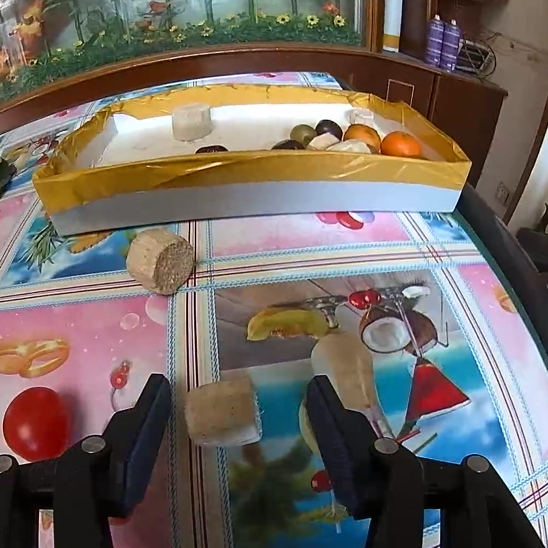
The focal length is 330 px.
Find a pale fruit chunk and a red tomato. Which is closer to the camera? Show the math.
Pale fruit chunk: pixel (160, 259), depth: about 14.3 cm
Red tomato: pixel (36, 425), depth: about 9.7 cm
Depths: 9.7 < 14.3
Answer: red tomato
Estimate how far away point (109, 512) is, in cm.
5.9
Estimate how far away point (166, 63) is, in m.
0.862
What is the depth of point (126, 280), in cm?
17.2
